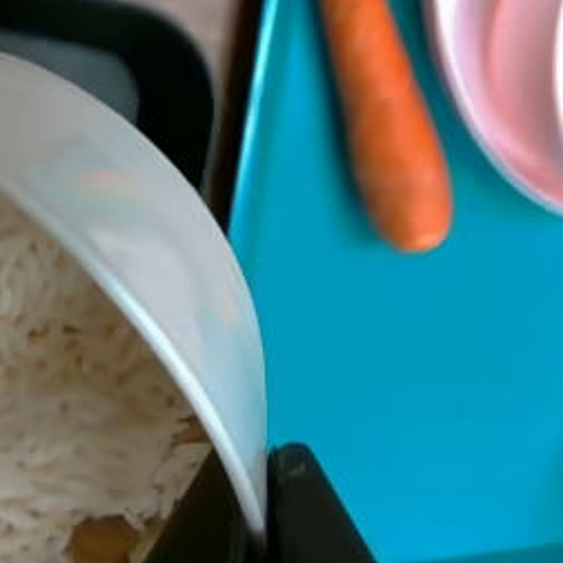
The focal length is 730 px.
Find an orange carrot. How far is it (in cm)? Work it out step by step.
Position in the image: (397, 150)
Edge pixels: (333, 63), (401, 41)
Apparent span = sqrt((401 - 333)^2 + (63 - 41)^2) = 71 px
Actual span: about 2.2 cm
Distance from the camera = focal length * actual span / apparent span = 730 * 2.2 / 71 = 22.6 cm
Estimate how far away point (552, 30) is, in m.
0.231
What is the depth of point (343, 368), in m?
0.267
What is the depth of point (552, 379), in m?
0.311
